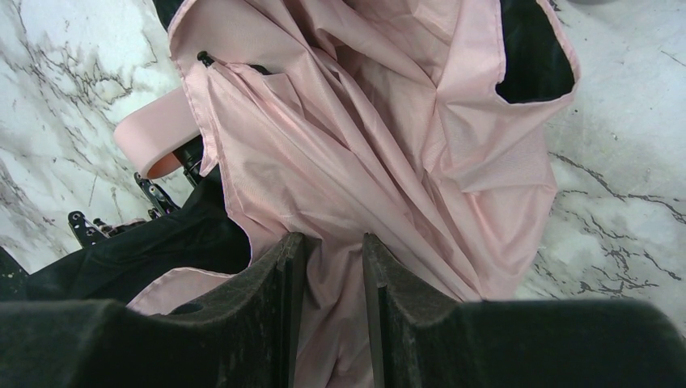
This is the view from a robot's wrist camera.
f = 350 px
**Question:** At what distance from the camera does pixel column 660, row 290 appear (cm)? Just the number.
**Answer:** 13.8

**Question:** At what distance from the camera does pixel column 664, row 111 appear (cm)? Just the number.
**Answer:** 12.1

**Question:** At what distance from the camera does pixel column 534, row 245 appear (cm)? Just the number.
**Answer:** 14.1

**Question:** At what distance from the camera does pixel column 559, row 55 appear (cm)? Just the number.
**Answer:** 10.2

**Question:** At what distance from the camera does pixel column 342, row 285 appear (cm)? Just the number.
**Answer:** 13.7

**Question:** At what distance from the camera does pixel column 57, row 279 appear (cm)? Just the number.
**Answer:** 11.5

